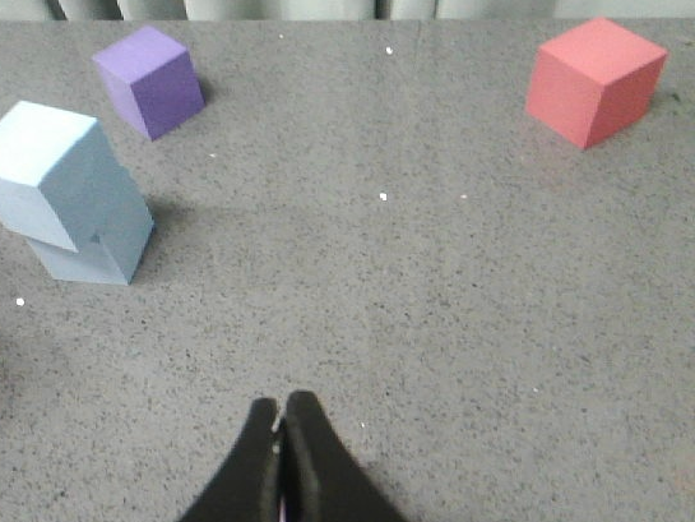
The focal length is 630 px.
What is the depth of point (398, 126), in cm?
51.6
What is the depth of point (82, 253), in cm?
42.9
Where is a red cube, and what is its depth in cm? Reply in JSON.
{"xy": [592, 79], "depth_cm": 43.3}
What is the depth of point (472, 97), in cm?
52.5
